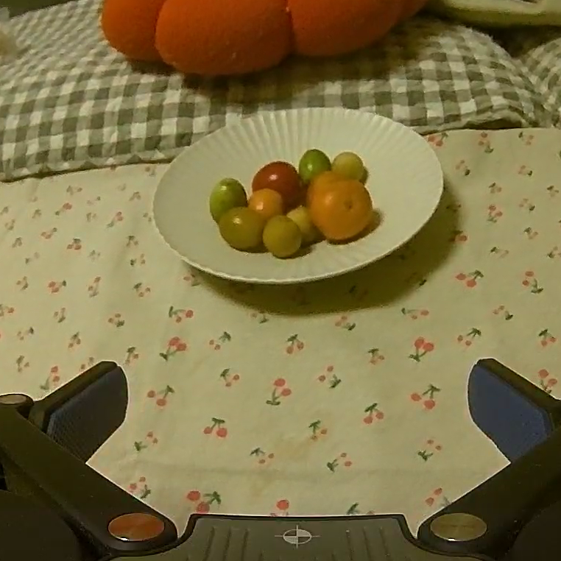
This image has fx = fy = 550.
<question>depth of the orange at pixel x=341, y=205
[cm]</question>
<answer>I'd say 35.5 cm.</answer>
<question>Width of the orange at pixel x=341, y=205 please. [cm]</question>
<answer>About 4.1 cm.</answer>
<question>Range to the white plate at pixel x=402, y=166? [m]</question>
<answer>Approximately 0.413 m.</answer>
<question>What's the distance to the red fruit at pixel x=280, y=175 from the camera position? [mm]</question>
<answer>Roughly 418 mm.</answer>
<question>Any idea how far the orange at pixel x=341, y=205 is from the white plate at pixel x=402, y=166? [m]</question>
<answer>Approximately 0.084 m.</answer>
